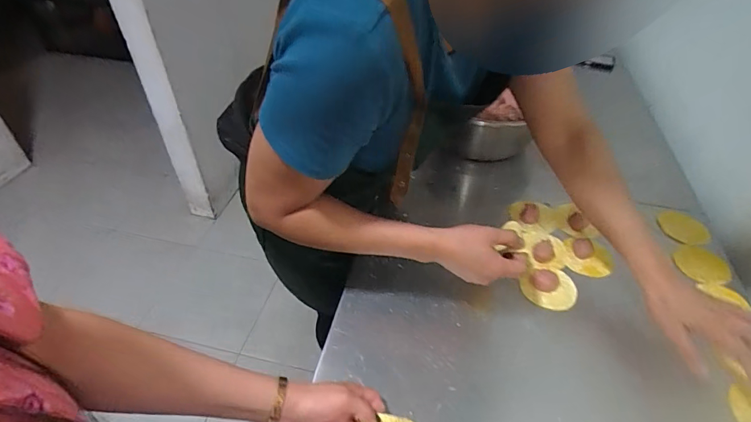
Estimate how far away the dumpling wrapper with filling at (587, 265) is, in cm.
67.4
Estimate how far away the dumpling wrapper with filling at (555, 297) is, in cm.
62.8
